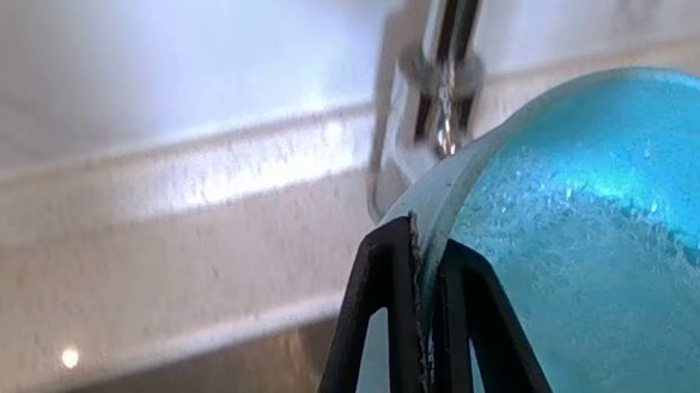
1. I need to know which of point (x=492, y=92) and point (x=176, y=11) is farther from the camera.
Point (x=492, y=92).
2. Along the viewing direction, how far away is point (x=28, y=390)?
38.6cm.
3. From this vantage point, how far off is point (x=662, y=19)?
53.9cm.
4. From this vantage point, how far off is point (x=98, y=214)?
44.7cm.
5. Less than 100cm from the camera: is that where point (x=243, y=257) is?
Yes.
